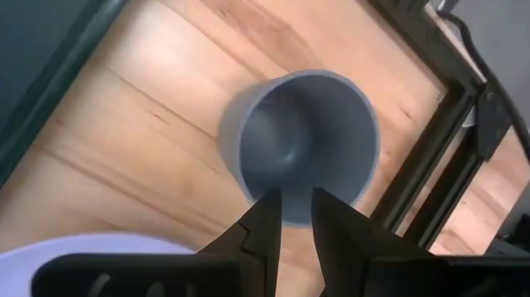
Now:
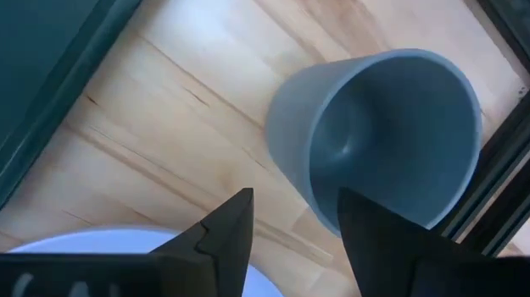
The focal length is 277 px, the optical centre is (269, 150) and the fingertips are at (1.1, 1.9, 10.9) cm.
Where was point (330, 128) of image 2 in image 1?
[275, 137]
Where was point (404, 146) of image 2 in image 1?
[334, 147]
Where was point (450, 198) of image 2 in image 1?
[361, 188]
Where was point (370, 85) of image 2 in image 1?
[304, 98]
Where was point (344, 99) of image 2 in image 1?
[285, 111]
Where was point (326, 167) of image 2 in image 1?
[274, 170]
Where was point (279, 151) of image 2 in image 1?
[227, 157]
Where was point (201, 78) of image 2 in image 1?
[160, 99]
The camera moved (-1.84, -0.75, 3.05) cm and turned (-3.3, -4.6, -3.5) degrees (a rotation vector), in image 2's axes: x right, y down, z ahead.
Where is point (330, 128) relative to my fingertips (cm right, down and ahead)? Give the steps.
Same point in image 1: (275, 137)
Lens distortion: small
Without the rotation = (275, 137) rotated by (3.3, 4.6, 3.5) degrees = (299, 122)
Disparity in x = 299 - 330 = -31 px
Pixels from centre = 299 - 269 = 30 px
Depth = (focal length · move right - pixels from centre · move ahead) / disparity = (277 · (-1.84) - 30 · 3.05) / (-31) = (-509.68 - 91.5) / (-31) = -601.18 / (-31) = 19.4 cm
Right of the camera = (x - centre x) · depth / focal length = (330 - 269) · 19.4 / 277 = 4.3 cm
Down from the camera = (y - centre y) · depth / focal length = (128 - 150) · 19.4 / 277 = -1.5 cm
From the fingertips = (right, down, depth) - fingertips = (4.3, -1.5, 19.4) - (1.1, 1.9, 10.9) = (3.2, -3.4, 8.5) cm
Between the fingers? no
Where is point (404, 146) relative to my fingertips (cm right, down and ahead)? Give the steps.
Same point in image 1: (334, 147)
Lens distortion: small
Without the rotation = (334, 147) rotated by (3.3, 4.6, 3.5) degrees = (359, 136)
Disparity in x = 359 - 404 = -45 px
Pixels from centre = 359 - 269 = 90 px
Depth = (focal length · move right - pixels from centre · move ahead) / disparity = (277 · (-1.84) - 90 · 3.05) / (-45) = (-509.68 - 274.5) / (-45) = -784.18 / (-45) = 17.4 cm
Right of the camera = (x - centre x) · depth / focal length = (404 - 269) · 17.4 / 277 = 8.5 cm
Down from the camera = (y - centre y) · depth / focal length = (146 - 150) · 17.4 / 277 = -0.3 cm
From the fingertips = (right, down, depth) - fingertips = (8.5, -0.3, 17.4) - (1.1, 1.9, 10.9) = (7.4, -2.2, 6.5) cm
Between the fingers? no
